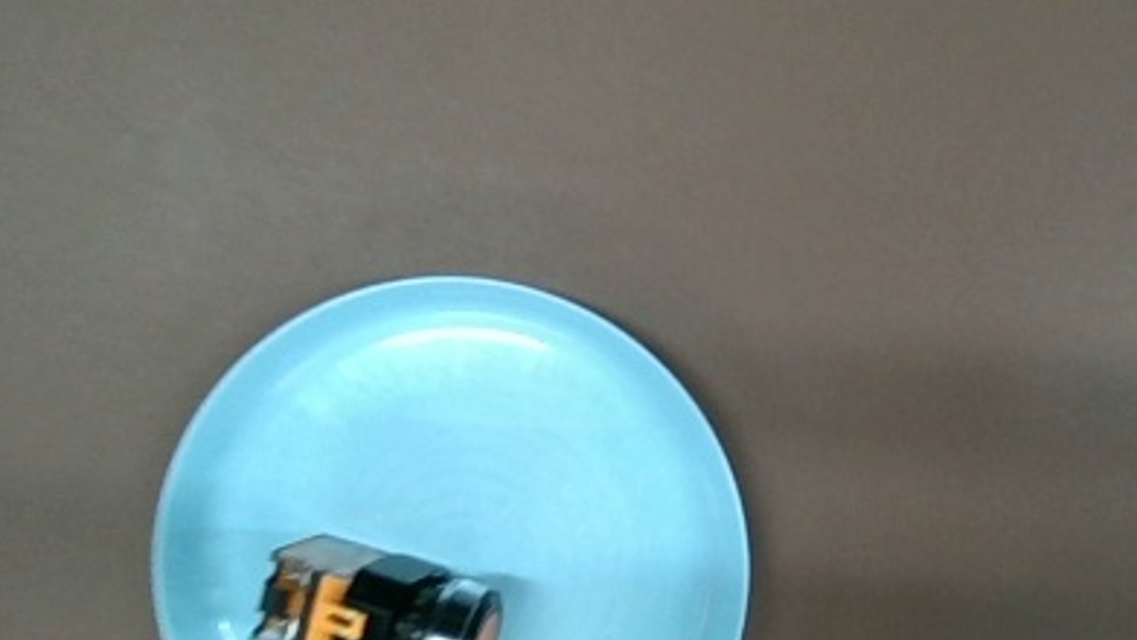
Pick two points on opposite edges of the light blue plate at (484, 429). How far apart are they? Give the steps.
Actual span ≈ 18.6 cm
Opposite edges: (155, 568), (748, 568)
Apparent span = 748 − 155 = 593 px
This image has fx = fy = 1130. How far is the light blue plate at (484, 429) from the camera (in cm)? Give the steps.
Distance from the camera = focal length × actual span / apparent span = 1130 × 18.6 / 593 = 35.4 cm
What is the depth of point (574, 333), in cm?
35.2
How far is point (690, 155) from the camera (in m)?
0.362
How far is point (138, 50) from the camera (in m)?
0.355
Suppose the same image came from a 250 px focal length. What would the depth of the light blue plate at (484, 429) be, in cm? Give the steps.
Distance from the camera = focal length × actual span / apparent span = 250 × 18.6 / 593 = 7.8 cm
